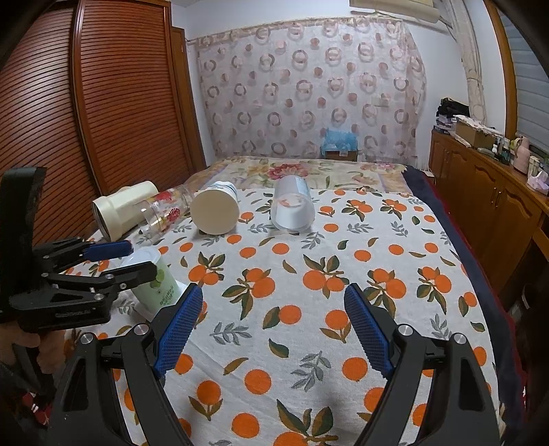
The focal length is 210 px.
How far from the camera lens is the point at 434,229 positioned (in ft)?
0.83

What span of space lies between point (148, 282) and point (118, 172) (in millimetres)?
982

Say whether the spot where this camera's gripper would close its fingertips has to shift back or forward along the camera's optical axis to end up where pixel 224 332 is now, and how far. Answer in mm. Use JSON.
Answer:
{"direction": "forward", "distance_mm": 46}

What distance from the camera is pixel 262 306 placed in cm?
19.6

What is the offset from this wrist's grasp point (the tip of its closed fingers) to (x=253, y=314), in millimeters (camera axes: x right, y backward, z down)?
(-20, -60, 43)

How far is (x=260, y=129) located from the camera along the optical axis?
6.733ft

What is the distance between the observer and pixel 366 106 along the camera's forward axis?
1626mm

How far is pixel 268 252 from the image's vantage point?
0.26 m

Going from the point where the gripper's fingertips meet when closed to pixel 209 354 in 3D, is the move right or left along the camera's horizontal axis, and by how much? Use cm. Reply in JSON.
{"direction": "left", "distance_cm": 5.7}

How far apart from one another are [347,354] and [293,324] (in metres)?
0.06

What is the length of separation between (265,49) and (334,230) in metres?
2.18

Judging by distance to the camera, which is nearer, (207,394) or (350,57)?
(207,394)

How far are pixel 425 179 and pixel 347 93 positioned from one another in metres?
1.20

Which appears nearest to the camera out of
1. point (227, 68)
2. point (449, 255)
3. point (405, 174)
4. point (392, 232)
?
point (449, 255)

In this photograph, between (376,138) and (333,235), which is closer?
(333,235)

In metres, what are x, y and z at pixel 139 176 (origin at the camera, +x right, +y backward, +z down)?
(-0.728, -0.960, -0.298)

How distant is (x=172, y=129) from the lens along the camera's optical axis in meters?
1.15

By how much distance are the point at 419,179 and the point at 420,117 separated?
110.1 cm

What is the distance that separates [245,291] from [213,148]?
7.980 feet

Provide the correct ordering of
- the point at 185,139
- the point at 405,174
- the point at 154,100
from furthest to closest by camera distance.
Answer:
the point at 185,139 > the point at 405,174 > the point at 154,100

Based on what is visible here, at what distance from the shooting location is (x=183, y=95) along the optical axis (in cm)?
122.4

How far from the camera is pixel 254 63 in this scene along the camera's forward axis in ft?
5.33

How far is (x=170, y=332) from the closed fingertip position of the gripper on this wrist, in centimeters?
7.1

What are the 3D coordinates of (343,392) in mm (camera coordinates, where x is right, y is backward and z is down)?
(53, -118, 120)

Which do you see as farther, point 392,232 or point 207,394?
point 392,232

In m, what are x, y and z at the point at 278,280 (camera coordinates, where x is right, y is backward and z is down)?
(0.005, -0.223, 0.052)

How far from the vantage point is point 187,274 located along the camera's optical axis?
243 mm
